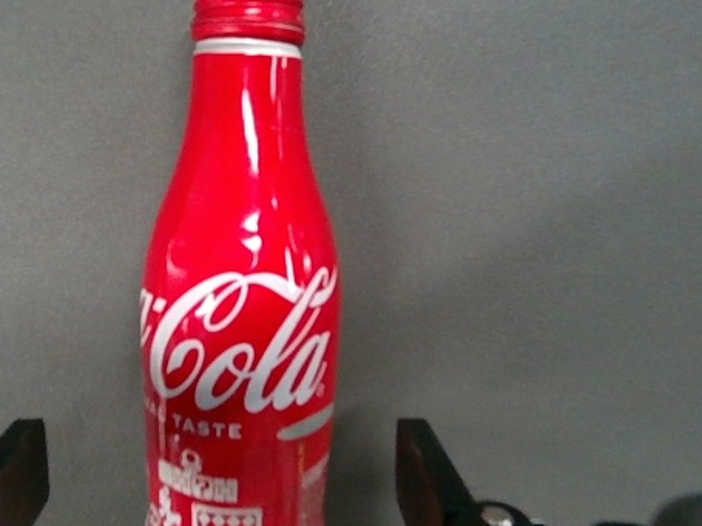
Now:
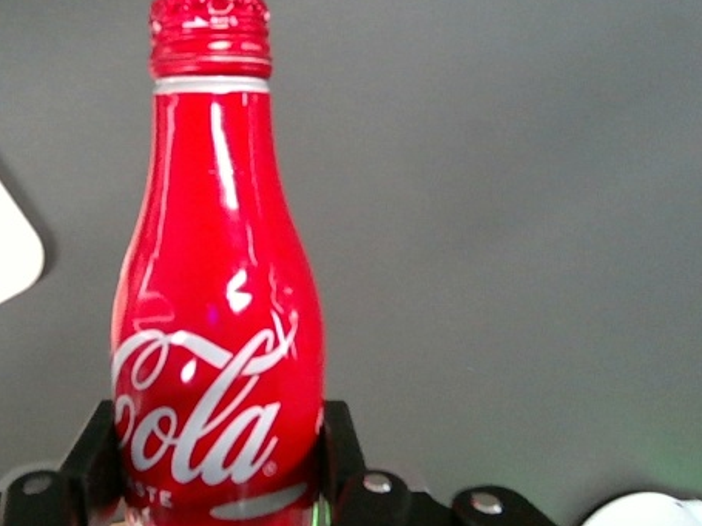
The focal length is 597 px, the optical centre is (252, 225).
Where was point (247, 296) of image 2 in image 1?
moved
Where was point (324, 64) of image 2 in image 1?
[487, 73]
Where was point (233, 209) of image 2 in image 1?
moved
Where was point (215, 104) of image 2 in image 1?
moved
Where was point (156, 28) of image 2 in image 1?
moved
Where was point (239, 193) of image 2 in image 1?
moved
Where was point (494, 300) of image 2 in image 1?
out of view
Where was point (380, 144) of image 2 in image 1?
[647, 277]
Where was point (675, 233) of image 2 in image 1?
out of view
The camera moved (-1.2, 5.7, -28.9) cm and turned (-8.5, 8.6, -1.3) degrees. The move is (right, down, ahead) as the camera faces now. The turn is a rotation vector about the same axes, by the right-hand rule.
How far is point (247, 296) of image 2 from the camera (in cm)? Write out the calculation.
In image 1: it moved, so can't triangulate
Estimated depth ≈ 12.1 cm
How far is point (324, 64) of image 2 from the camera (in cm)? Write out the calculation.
In image 1: (487, 73)
Lens distortion: small
Without the rotation = (487, 73) rotated by (8.5, -8.6, 1.3) degrees = (401, -12)
Parallax in x = 401 - 324 = 77 px
Pixels from centre = 401 - 252 = 149 px
Depth = (focal length × move right - pixels from centre × move ahead) / parallax = (597 × (-1.2) - 149 × (-28.9)) / 77 = (-716.4 - (-4306.1)) / 77 = 3589.7 / 77 = 46.6 cm
